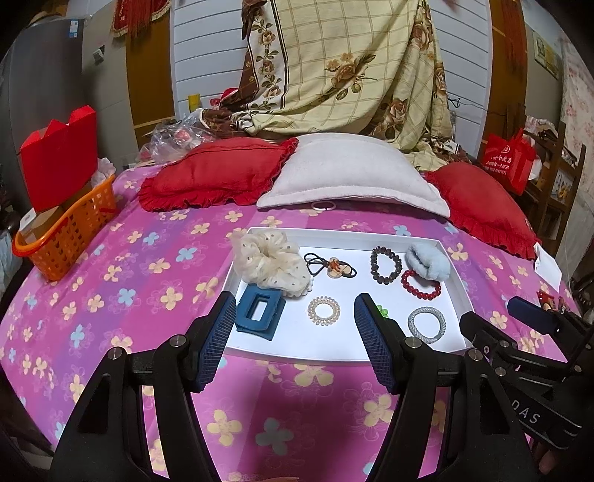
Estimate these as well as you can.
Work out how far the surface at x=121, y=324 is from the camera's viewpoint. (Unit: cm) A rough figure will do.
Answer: about 25 centimetres
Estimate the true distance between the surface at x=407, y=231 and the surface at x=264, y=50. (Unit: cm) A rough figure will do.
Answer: about 91 centimetres
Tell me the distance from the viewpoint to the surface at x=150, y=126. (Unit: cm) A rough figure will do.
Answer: about 103 centimetres
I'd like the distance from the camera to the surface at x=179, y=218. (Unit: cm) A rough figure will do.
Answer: about 45 centimetres
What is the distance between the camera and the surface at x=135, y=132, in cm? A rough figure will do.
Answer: about 104 centimetres
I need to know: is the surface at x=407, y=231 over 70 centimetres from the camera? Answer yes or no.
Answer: no
